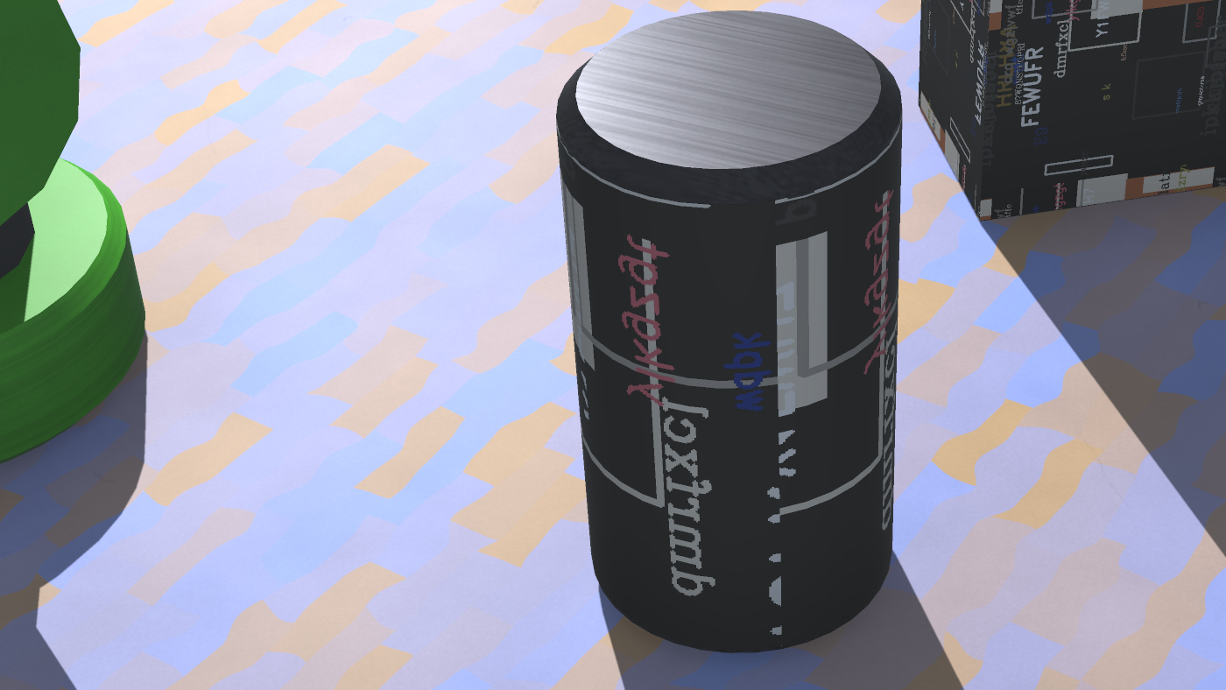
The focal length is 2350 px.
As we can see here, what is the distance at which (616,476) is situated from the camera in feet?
1.569

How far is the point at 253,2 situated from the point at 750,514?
1.098 feet

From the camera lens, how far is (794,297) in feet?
1.437

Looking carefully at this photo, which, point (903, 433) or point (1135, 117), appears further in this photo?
point (1135, 117)

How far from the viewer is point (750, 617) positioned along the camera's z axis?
48.5 centimetres

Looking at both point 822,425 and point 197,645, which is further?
point 197,645

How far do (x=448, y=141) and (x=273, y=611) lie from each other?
0.630 ft

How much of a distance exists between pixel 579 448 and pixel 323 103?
0.179m

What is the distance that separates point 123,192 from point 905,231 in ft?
0.710

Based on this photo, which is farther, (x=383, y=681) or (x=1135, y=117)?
(x=1135, y=117)

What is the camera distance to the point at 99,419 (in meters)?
0.573

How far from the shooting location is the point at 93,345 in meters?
0.564

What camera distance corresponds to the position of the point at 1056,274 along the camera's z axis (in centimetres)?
59.9

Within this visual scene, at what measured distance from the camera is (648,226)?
43.1 cm

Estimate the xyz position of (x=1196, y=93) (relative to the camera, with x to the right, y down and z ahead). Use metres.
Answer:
(0.151, -0.065, 0.606)

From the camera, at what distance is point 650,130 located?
43.6 cm

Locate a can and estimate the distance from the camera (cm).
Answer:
(735, 323), 44.0 cm

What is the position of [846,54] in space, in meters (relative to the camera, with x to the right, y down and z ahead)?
(0.045, -0.056, 0.453)
